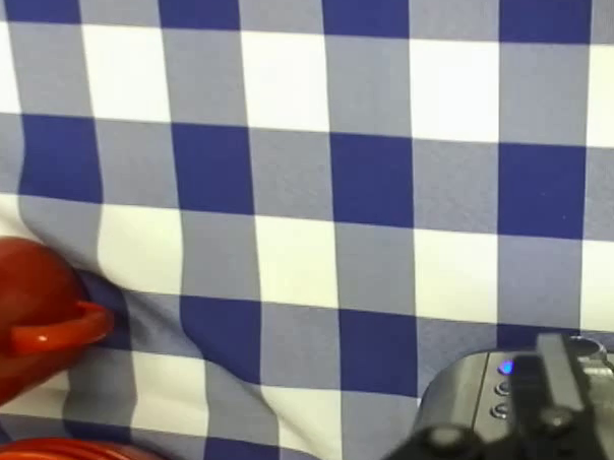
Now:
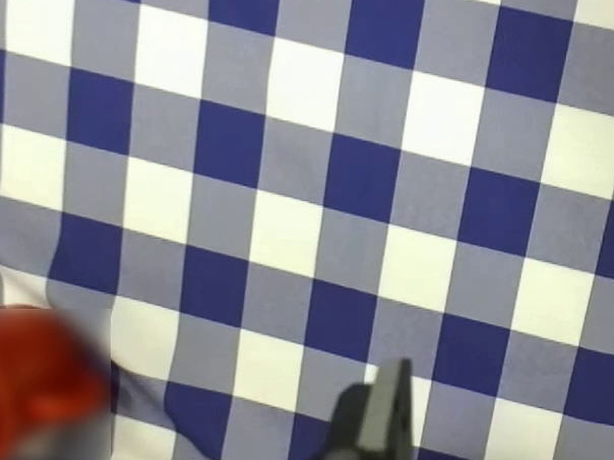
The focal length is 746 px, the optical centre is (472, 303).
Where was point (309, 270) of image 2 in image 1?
[323, 123]
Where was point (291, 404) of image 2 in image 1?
[332, 299]
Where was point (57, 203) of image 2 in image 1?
[13, 104]
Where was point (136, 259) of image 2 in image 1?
[117, 155]
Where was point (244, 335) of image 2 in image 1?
[261, 223]
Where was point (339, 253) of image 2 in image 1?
[354, 94]
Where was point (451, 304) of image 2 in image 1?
[506, 129]
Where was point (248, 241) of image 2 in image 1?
[243, 101]
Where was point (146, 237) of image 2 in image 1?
[123, 123]
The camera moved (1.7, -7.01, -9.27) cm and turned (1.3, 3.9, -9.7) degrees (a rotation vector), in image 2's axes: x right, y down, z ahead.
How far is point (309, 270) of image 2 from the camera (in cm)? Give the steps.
In image 1: (323, 123)
Lens distortion: small
Without the rotation = (323, 123) rotated by (-1.3, -3.9, 9.7) degrees = (302, 111)
Disparity in y = 111 - 270 = -159 px
Pixels from centre = 111 - 303 = -192 px
Depth = (focal length × move down - pixels from centre × move ahead) / disparity = (746 × (-7.01) - (-192) × (-9.27)) / (-159) = (-5229.46 - 1779.84) / (-159) = -7009.3 / (-159) = 44.1 cm
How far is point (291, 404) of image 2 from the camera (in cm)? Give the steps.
In image 1: (332, 299)
Lens distortion: small
Without the rotation = (332, 299) rotated by (-1.3, -3.9, 9.7) degrees = (280, 288)
Disparity in y = 288 - 404 = -116 px
Pixels from centre = 288 - 303 = -15 px
Depth = (focal length × move down - pixels from centre × move ahead) / disparity = (746 × (-7.01) - (-15) × (-9.27)) / (-116) = (-5229.46 - 139.05) / (-116) = -5368.51 / (-116) = 46.3 cm
